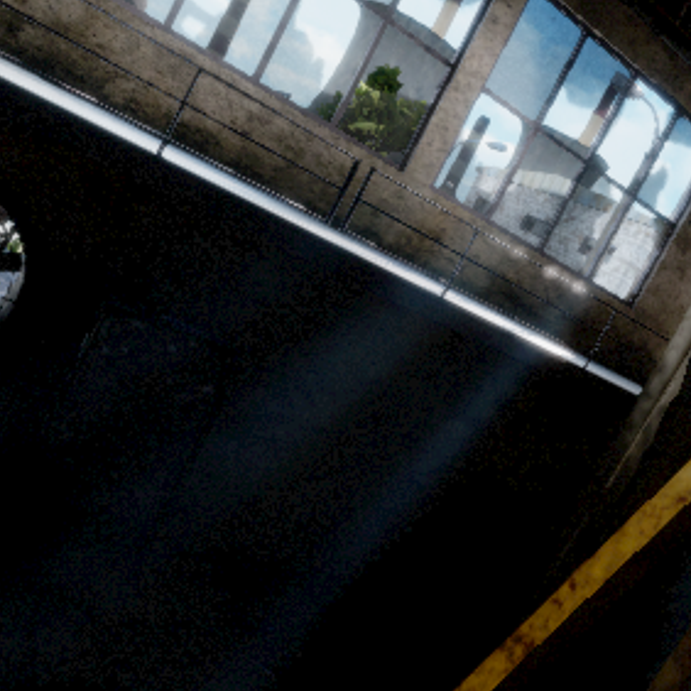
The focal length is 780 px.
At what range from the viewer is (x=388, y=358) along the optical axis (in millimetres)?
9659

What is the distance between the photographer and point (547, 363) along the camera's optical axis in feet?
24.6

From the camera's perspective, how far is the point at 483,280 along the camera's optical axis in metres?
9.73

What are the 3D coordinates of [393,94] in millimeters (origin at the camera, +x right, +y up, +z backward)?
(1675, 7977, -25142)

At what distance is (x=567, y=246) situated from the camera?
43.2 metres

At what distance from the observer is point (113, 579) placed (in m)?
8.27

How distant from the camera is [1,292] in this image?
1677 cm

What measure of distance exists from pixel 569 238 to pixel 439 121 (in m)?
36.5

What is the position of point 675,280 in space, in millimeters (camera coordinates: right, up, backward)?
(4793, 928, -10742)

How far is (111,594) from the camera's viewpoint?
802 cm

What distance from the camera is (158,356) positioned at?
27.0 feet

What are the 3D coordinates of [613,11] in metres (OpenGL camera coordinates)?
(3.25, 4.02, -9.07)

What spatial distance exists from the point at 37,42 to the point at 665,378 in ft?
21.7

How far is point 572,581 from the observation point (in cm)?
678

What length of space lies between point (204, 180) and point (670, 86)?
6811mm

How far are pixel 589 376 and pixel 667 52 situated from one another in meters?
4.77

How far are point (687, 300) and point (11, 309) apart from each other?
866 centimetres
